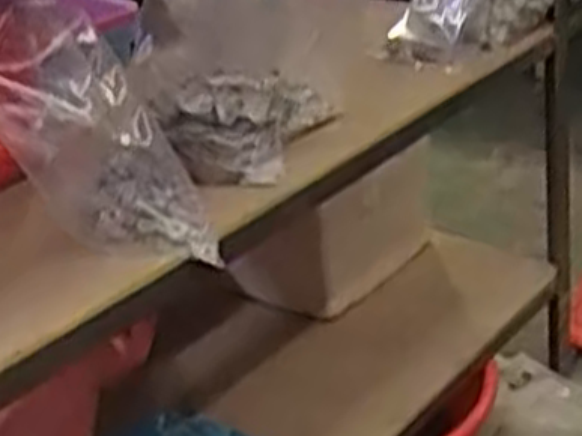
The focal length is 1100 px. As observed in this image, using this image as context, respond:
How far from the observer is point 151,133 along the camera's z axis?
97.1cm

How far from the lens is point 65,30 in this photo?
0.964 meters

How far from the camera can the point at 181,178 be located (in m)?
1.024

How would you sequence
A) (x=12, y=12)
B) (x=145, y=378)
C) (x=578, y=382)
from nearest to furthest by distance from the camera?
(x=12, y=12)
(x=145, y=378)
(x=578, y=382)

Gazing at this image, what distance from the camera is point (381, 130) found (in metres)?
1.172

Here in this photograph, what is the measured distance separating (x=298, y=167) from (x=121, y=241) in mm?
240

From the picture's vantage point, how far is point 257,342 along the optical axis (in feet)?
4.825

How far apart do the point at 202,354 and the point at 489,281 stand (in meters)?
0.409

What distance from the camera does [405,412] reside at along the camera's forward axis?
136.2 centimetres

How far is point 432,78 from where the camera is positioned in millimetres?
1285

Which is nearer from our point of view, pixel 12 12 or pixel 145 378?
pixel 12 12

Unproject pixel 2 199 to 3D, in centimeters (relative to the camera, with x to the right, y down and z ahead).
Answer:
(-26.3, -1.7, 102.3)

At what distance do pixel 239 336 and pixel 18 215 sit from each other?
529 millimetres

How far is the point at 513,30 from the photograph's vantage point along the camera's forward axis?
1.285m

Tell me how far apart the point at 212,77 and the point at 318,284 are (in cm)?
50.0

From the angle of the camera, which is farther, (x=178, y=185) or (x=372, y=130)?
(x=372, y=130)

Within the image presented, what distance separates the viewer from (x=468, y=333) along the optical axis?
1.457m

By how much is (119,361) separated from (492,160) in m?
1.229

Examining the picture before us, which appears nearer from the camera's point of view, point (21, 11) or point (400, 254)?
point (21, 11)

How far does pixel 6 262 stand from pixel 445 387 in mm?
635

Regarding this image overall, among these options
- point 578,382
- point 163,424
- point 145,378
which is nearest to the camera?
point 163,424

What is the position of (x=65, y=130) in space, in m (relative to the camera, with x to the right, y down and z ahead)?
(-0.187, -0.074, 0.928)

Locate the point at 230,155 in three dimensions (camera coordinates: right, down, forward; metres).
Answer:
(-0.058, -0.060, 1.066)
